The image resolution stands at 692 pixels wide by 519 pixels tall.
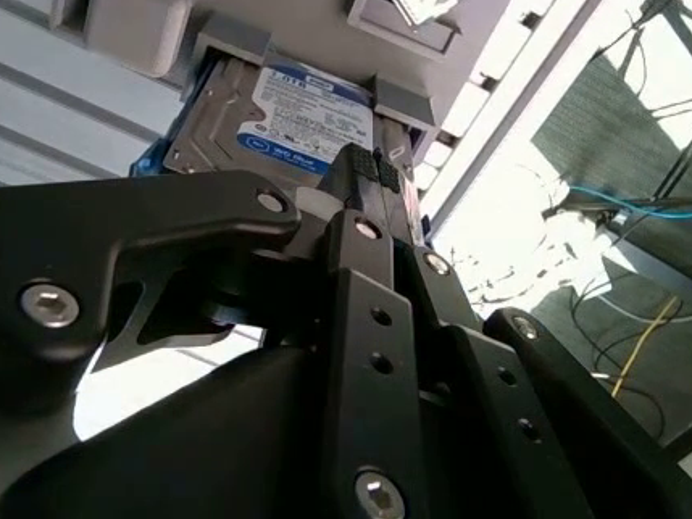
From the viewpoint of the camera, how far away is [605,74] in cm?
120.6

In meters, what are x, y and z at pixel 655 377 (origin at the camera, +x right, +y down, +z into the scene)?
(0.777, 0.297, 1.628)

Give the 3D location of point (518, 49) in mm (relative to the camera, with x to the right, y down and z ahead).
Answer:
(94, -115, 347)

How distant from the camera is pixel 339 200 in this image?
0.143m

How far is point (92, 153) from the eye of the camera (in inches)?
15.23

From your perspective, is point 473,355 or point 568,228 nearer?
point 473,355

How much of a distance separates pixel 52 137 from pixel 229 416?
0.360 metres

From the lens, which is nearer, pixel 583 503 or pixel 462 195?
pixel 583 503

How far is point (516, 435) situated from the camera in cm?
8.4

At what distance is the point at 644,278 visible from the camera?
56.97 inches

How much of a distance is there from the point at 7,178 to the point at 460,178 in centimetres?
28.8

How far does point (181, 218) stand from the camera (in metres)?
0.097

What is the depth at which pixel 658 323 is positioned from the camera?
4.937 ft

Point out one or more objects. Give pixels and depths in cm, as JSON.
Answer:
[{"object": "grey fixture", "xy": [136, 13], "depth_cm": 19.7}, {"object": "disk", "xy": [292, 118], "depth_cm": 28.1}]

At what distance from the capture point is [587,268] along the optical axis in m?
1.429

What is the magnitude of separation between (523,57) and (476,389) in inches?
11.81

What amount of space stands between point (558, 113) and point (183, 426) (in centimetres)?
129.5

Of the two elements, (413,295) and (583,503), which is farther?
(413,295)
